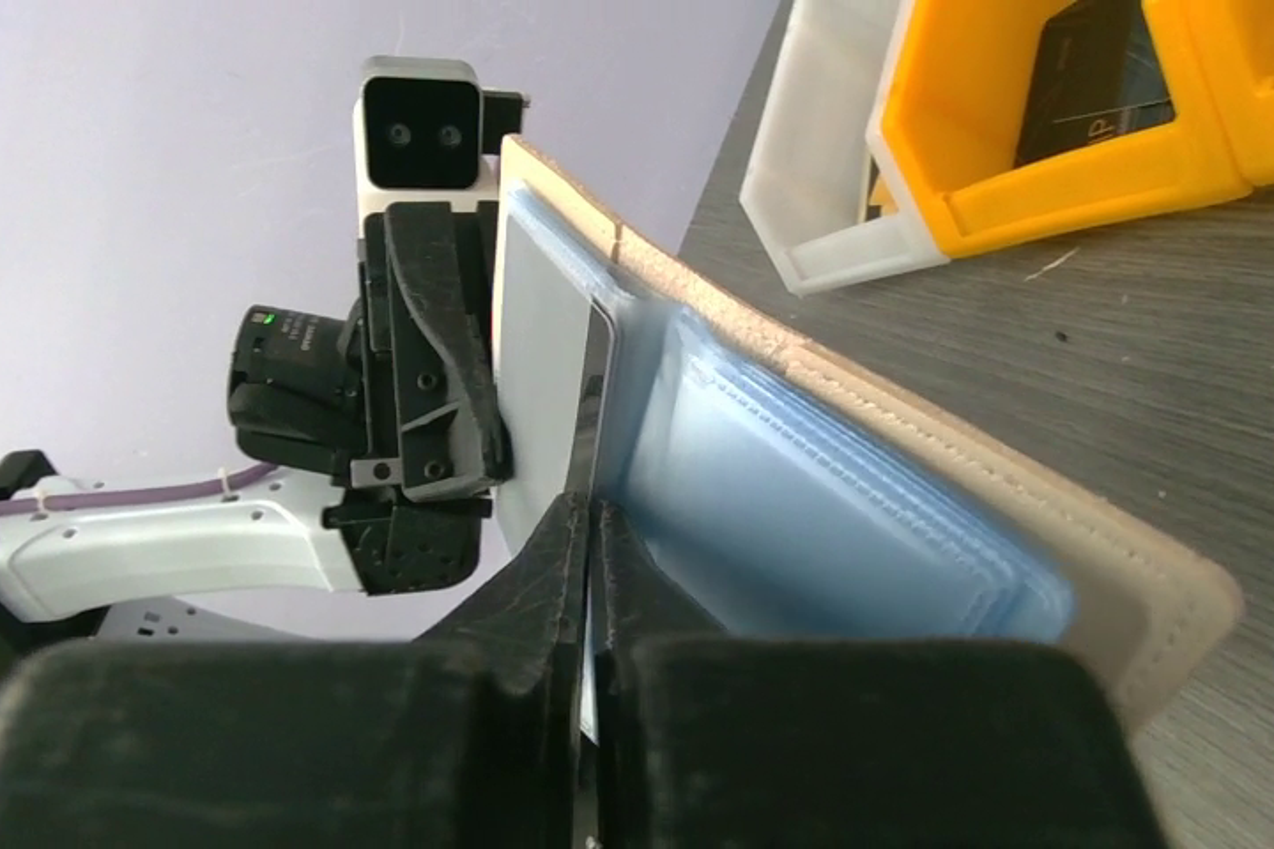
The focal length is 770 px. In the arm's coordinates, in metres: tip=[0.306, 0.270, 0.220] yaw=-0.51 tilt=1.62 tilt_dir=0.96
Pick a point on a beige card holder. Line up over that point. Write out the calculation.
Beige card holder: pixel (1159, 600)
Spot straight below the gripper: (1233, 727)
Error right in the image ≈ 0.072 m, after correcting for the viewing angle (in raw pixels, the point is left of the landing spot)
Error up in the image ≈ -0.053 m, after correcting for the viewing angle (in raw pixels, the point is above the landing spot)
Image right, in the arm's axes = (cos(yaw), sin(yaw)) = (cos(-0.51), sin(-0.51)) = (0.873, -0.488)
Image up, in the arm's axes = (-sin(yaw), cos(yaw)) = (0.488, 0.873)
Move = error right × image right + error up × image up = 0.072 × (0.873, -0.488) + (-0.053) × (0.488, 0.873) = (0.037, -0.081) m
Target = tip + move = (0.306, 0.270) + (0.037, -0.081) = (0.343, 0.189) m
Distance to move = √(0.037² + (-0.081)²) = 0.089 m
Lined up before the move (within 0.02 m)? 0.089 ≥ 0.02, so no
